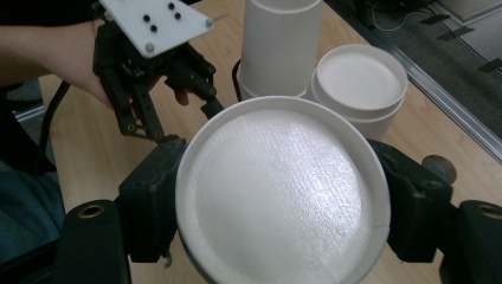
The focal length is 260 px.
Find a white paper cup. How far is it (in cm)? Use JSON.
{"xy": [281, 20], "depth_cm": 21.6}
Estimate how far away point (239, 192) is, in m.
0.079
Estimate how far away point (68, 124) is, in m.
0.441
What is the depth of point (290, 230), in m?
0.075
